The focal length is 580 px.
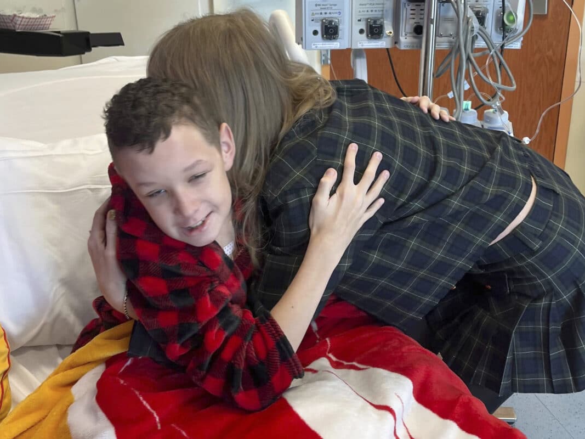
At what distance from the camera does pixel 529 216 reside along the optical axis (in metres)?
1.06

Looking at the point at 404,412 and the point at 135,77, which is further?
the point at 135,77

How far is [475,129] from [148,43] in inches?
97.1

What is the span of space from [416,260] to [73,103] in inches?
44.7

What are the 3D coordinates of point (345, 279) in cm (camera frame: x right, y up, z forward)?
(10, -11, 108)

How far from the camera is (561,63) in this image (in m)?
2.80

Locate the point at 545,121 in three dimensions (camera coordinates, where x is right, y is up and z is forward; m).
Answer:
(1.27, 0.49, 2.92)

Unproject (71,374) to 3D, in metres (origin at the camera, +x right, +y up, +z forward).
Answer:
(-0.38, -0.26, 0.99)

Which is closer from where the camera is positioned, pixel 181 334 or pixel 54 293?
pixel 181 334

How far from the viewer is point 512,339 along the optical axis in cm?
111

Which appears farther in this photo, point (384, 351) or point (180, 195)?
point (384, 351)

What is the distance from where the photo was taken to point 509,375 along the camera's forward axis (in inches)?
44.7

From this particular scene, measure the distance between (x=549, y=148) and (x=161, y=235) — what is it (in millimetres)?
2558

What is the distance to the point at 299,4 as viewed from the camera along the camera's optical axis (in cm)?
186

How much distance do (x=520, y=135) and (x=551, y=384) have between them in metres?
2.14

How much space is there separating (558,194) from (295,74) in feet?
1.80

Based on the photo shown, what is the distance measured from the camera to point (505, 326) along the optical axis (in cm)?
113

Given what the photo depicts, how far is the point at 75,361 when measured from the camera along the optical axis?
39.7 inches

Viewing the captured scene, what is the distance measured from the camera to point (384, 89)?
329 centimetres

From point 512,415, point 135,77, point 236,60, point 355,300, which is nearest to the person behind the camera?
point 236,60

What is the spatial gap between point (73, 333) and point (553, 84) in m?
2.56

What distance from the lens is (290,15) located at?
332 cm

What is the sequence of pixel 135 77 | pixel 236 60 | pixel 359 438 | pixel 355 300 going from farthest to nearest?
pixel 135 77 > pixel 355 300 > pixel 236 60 > pixel 359 438
